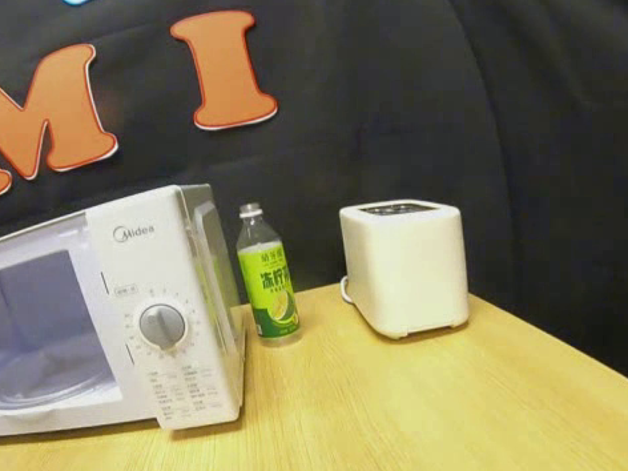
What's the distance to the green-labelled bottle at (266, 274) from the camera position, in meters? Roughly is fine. Maybe 0.54m.
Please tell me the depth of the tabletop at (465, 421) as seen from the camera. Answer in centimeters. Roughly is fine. 31cm, roughly.
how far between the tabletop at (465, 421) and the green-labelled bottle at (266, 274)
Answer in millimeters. Approximately 323mm.
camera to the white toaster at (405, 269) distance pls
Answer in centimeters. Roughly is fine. It's roughly 47cm from the lens.
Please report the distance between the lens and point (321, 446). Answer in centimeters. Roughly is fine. I'd estimate 31cm.
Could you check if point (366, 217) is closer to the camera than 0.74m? yes
